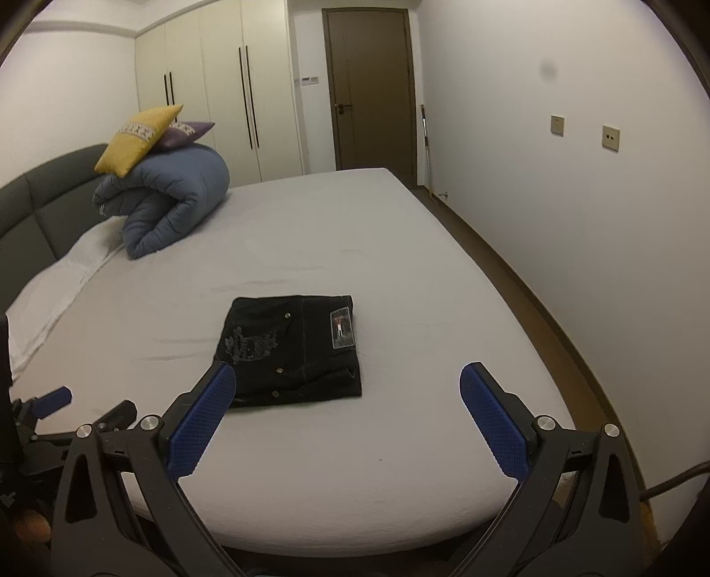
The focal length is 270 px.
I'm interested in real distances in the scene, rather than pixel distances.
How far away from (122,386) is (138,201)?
0.892 meters

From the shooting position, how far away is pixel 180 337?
1.647ft

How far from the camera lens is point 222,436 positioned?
31.8 cm

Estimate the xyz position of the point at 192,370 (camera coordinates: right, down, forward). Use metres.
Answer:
(-0.286, 0.135, 0.431)

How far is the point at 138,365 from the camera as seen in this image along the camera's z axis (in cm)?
43.5

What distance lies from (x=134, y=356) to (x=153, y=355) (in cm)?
6.3

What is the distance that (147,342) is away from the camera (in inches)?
19.35

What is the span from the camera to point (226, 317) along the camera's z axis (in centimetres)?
49.5

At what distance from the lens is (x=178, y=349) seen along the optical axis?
1.551 ft

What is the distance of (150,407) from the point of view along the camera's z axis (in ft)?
1.177

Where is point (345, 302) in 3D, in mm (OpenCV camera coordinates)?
(-5, 9, 490)

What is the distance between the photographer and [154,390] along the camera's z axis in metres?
0.391

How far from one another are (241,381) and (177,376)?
0.542 feet

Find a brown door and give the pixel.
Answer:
[371,89]
